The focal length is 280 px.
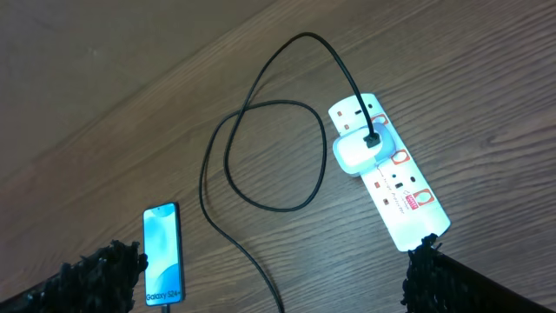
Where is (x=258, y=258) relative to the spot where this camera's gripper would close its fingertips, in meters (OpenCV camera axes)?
(-0.024, 0.115, 0.315)

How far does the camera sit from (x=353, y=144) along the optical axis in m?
0.34

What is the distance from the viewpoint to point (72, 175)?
2.045 feet

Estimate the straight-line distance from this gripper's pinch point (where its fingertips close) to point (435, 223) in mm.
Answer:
286

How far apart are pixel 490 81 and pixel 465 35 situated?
7.4 centimetres

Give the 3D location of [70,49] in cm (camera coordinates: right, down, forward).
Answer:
(-35.1, -18.0, 47.8)

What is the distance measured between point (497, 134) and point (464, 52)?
0.12m

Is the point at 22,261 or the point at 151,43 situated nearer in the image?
the point at 151,43

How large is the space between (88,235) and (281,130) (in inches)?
17.58

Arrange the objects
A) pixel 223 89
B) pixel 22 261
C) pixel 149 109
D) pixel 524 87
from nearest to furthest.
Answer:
pixel 524 87
pixel 223 89
pixel 149 109
pixel 22 261

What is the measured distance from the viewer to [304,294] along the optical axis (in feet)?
1.22

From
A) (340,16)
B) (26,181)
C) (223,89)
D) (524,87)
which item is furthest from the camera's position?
(26,181)

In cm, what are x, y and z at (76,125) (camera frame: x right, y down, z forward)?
(-45.7, -6.8, 64.3)

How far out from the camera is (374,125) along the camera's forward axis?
0.34 metres

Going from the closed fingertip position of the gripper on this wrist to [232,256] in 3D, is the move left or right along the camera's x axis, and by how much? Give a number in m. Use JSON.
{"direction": "left", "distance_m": 0.065}

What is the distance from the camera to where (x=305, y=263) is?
0.38 m

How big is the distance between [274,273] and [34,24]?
518mm

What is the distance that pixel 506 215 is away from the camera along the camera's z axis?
12.19 inches

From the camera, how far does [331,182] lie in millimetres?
395

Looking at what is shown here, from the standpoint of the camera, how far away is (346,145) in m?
0.34

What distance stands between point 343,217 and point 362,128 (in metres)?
0.12

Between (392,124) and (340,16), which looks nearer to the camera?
(392,124)

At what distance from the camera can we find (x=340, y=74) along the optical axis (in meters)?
0.43

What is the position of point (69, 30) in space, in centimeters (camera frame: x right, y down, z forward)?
(-33.3, -20.0, 45.0)

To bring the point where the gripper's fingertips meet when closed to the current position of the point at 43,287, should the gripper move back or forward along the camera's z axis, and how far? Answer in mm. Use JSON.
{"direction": "back", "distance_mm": 34}

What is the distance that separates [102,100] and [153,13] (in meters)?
0.24
